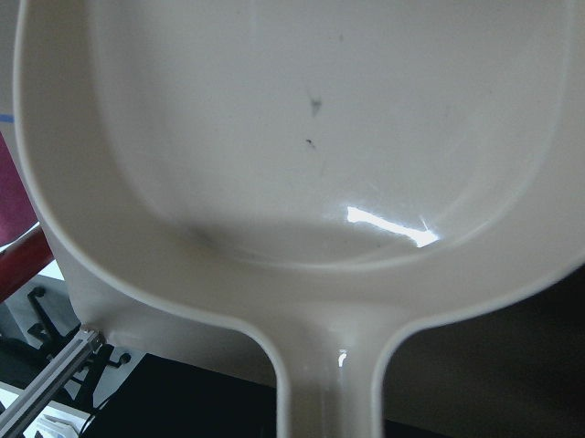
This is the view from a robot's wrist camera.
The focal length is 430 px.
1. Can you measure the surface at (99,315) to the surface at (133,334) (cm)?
7.2cm
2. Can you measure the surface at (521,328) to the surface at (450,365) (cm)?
10.3cm
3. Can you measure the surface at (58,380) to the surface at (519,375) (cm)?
76.2cm
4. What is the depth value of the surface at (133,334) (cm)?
76.1cm
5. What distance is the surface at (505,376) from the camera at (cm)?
49.8cm
